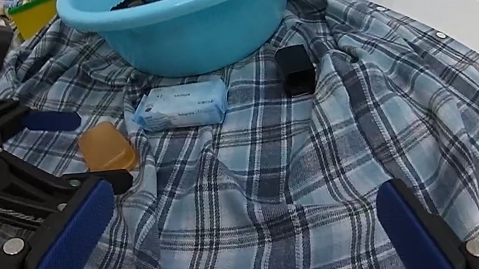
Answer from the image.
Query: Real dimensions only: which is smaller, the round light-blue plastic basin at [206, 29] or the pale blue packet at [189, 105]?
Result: pale blue packet
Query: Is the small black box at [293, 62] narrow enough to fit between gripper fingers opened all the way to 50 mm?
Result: yes
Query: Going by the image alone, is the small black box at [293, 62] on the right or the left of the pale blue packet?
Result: right
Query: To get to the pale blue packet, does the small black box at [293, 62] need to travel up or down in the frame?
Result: down
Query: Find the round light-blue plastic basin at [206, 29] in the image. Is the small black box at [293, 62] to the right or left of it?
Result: right
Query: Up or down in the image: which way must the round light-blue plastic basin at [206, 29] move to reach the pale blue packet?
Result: down
